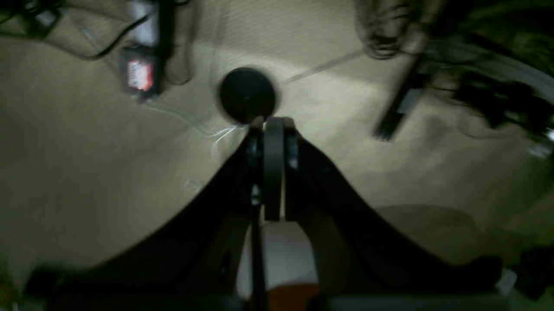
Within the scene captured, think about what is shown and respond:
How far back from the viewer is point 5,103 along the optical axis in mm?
773

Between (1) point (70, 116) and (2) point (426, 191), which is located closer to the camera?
(1) point (70, 116)

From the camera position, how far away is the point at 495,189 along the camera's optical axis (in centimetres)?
113.9

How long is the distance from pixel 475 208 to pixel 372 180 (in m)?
0.60

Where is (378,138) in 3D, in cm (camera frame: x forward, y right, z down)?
(100.9, 43.0, -7.4)

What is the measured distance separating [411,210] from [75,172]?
160.7cm

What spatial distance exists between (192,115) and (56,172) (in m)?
0.63

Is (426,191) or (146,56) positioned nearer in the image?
(146,56)

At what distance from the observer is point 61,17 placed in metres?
0.66

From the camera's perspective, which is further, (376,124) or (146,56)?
(376,124)

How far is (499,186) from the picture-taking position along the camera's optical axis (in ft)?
3.69

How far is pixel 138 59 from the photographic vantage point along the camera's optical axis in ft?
2.20

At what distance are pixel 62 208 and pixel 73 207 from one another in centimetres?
4.6

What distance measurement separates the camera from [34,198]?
3.305 feet

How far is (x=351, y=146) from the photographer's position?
40.21 inches

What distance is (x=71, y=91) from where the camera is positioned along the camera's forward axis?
0.78 metres

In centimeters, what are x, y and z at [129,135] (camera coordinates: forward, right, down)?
(90.2, -56.4, -7.6)

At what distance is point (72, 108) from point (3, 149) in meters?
0.34

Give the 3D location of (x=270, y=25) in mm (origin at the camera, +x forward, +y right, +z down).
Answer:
(738, -21, -408)

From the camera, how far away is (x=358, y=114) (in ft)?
3.08

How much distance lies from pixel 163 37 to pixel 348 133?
2.402ft
